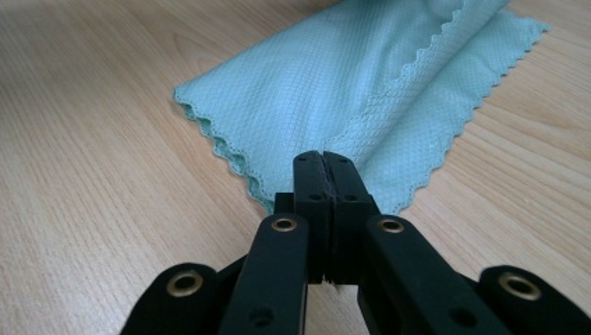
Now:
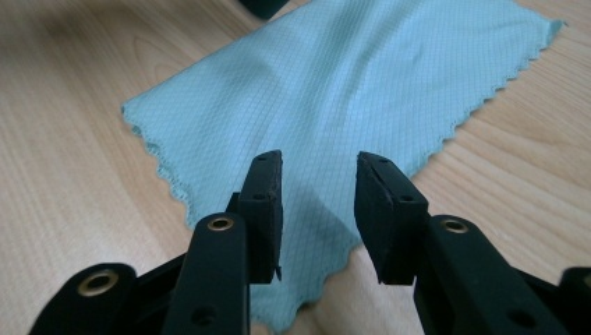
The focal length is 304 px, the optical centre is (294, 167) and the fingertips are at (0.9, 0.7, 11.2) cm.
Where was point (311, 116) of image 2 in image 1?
[347, 98]
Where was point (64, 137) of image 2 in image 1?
[120, 121]
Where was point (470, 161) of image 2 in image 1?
[495, 141]
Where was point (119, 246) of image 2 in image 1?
[186, 216]
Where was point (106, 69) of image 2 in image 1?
[152, 62]
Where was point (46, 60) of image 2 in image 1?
[93, 53]
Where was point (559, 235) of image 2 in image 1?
[583, 203]
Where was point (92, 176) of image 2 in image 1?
[152, 155]
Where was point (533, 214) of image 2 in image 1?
[557, 186]
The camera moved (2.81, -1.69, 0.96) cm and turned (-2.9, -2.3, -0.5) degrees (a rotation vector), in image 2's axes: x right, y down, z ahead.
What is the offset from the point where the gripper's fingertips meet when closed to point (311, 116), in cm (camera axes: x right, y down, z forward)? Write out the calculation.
Match in image 1: (347, 98)
Lens distortion: small
Without the rotation = (347, 98) rotated by (2.9, 2.3, 0.5) degrees = (361, 82)
Disparity in x = 361 - 311 = 50 px
Pixels from centre = 361 - 294 = 67 px
Depth = (focal length * move right - pixels from centre * move ahead) / disparity = (304 * 2.81 - 67 * 0.96) / 50 = (854.24 - 64.32) / 50 = 789.92 / 50 = 15.8 cm
Right of the camera = (x - centre x) * depth / focal length = (311 - 294) * 15.8 / 304 = 0.9 cm
Down from the camera = (y - centre y) * depth / focal length = (116 - 167) * 15.8 / 304 = -2.7 cm
Offset = (right, down, depth) - fingertips = (0.9, -2.7, 15.8) - (0.9, 0.7, 11.2) = (0.0, -3.4, 4.6) cm
Would the fingertips close on that exact spot? no
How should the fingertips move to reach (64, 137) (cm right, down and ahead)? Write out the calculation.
Match in image 1: (120, 121)
Lens distortion: small
Without the rotation = (120, 121) rotated by (2.9, 2.3, 0.5) degrees = (135, 105)
Disparity in x = 135 - 64 = 71 px
Pixels from centre = 135 - 294 = -159 px
Depth = (focal length * move right - pixels from centre * move ahead) / disparity = (304 * 2.81 - (-159) * 0.96) / 71 = (854.24 - (-152.64)) / 71 = 1006.88 / 71 = 14.2 cm
Right of the camera ~ -10.9 cm
Down from the camera ~ -1.4 cm
Offset = (right, down, depth) - fingertips = (-10.9, -1.4, 14.2) - (0.9, 0.7, 11.2) = (-11.8, -2.1, 3.0) cm
Would the fingertips close on that exact spot? no
